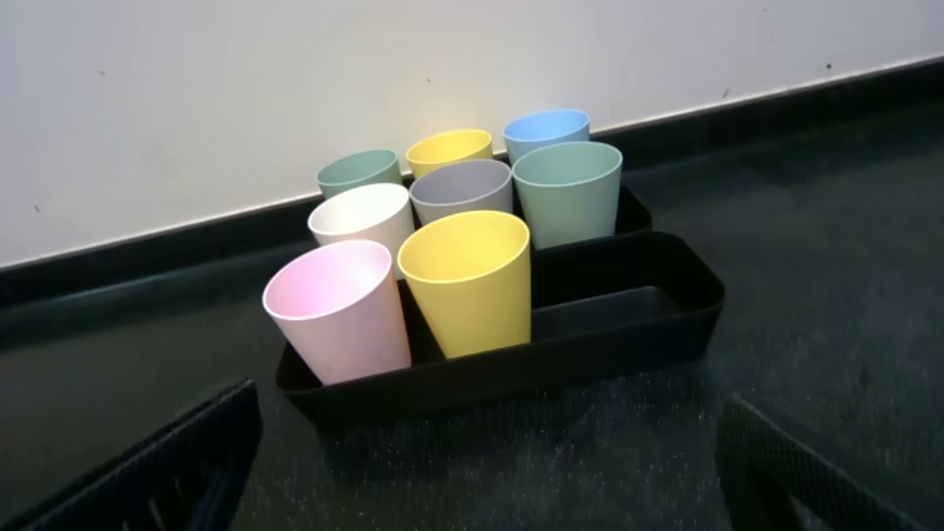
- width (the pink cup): 66 mm
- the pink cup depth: 245 mm
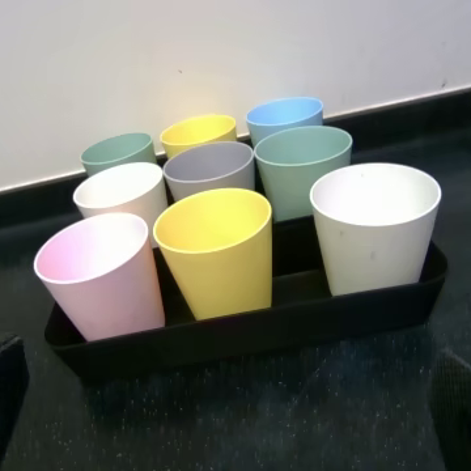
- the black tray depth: 272 mm
